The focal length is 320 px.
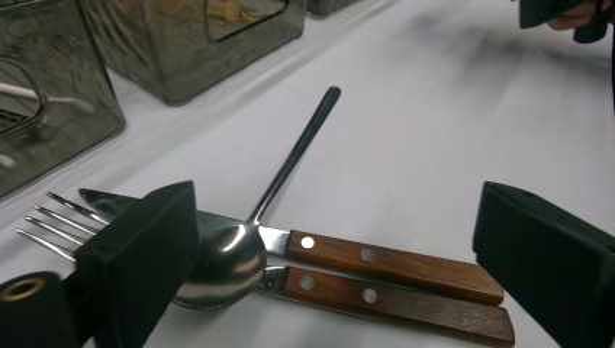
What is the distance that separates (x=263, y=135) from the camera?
199 mm

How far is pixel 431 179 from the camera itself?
19.3cm

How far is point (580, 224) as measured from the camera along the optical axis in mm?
66

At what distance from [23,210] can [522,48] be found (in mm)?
433

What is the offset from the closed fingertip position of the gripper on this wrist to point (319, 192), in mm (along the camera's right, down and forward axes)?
(-3, 2, 62)

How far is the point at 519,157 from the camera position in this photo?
0.711ft

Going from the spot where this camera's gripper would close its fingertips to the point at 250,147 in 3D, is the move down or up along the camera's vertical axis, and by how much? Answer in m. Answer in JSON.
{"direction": "up", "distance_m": 0.024}

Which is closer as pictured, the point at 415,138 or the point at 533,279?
the point at 533,279

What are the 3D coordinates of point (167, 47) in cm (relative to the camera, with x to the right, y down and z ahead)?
(-7.9, -7.2, 17.7)

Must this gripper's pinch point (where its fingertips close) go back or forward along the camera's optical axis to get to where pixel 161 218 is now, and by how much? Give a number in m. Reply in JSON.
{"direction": "back", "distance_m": 0.043}

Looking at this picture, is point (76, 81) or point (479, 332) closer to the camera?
point (479, 332)

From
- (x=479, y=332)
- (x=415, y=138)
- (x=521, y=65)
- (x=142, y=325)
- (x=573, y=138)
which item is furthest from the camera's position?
(x=521, y=65)

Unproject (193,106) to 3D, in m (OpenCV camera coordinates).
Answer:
(-0.075, -0.045, 0.208)

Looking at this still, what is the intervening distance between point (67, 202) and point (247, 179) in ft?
0.273

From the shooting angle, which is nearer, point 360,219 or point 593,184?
point 360,219

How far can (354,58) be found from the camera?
10.77 inches

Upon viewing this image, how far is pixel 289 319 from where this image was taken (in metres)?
0.131

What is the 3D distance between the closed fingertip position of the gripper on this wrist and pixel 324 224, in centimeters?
5.3

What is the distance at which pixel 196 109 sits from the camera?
0.676ft

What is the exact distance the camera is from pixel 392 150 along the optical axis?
0.674 ft

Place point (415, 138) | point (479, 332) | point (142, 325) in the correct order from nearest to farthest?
1. point (142, 325)
2. point (479, 332)
3. point (415, 138)

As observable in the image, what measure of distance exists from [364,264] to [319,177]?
0.201 ft

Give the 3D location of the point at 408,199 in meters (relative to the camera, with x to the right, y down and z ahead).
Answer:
(0.058, 0.014, 0.181)

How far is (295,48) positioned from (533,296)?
250mm

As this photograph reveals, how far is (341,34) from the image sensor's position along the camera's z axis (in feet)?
0.980

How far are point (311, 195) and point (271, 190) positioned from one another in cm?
2.2

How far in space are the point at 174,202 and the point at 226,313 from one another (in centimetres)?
7.3
